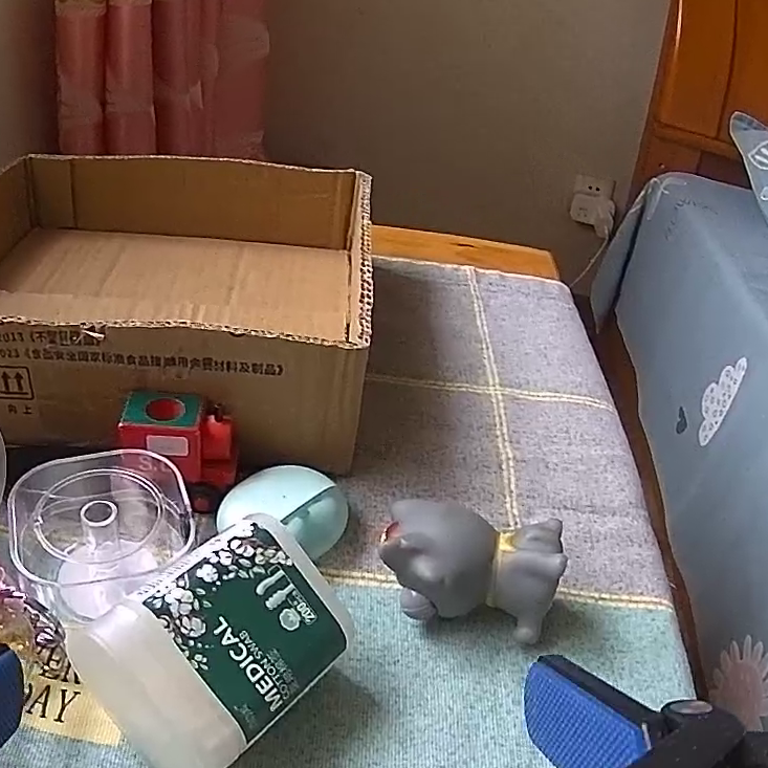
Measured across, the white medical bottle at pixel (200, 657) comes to 2.4 inches.
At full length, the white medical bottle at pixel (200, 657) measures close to 3.5 inches.
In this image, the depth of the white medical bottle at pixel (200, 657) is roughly 9.6 inches.
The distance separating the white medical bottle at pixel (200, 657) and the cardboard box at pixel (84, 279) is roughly 13.0 inches.
